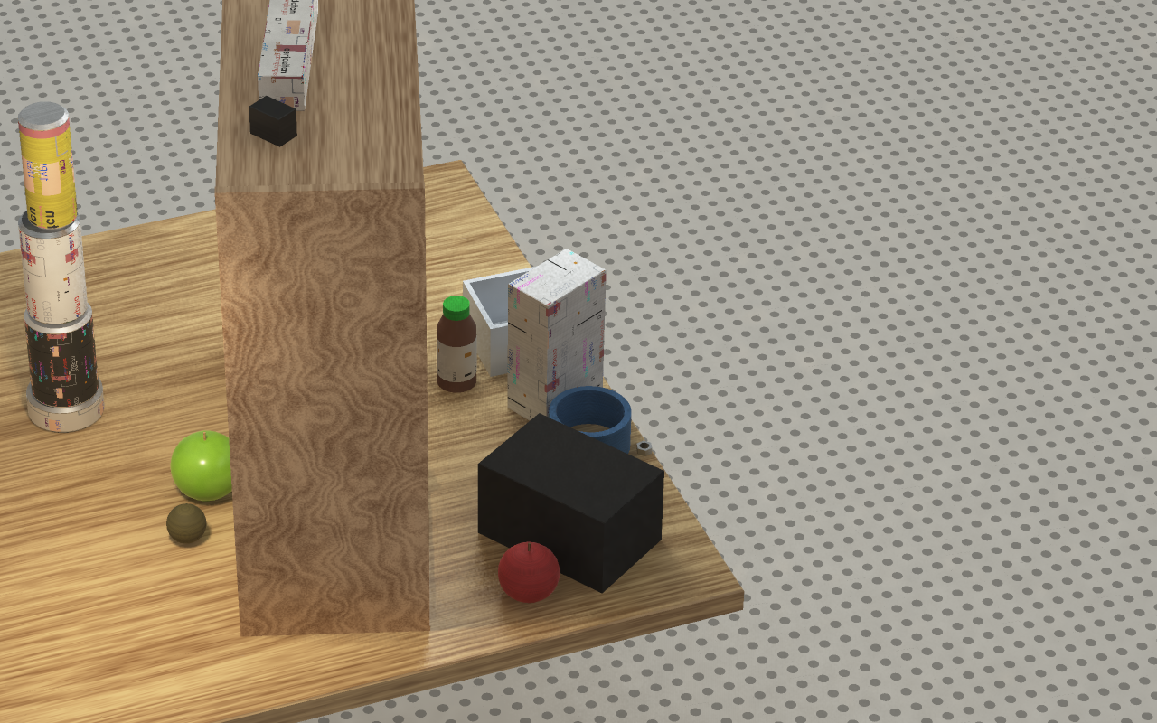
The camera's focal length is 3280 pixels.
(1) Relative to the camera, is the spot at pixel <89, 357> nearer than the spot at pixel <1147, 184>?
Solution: Yes.
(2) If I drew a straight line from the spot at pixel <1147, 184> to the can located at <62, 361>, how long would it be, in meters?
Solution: Approximately 2.45 m.
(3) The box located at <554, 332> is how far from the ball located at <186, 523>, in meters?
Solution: Approximately 0.46 m.
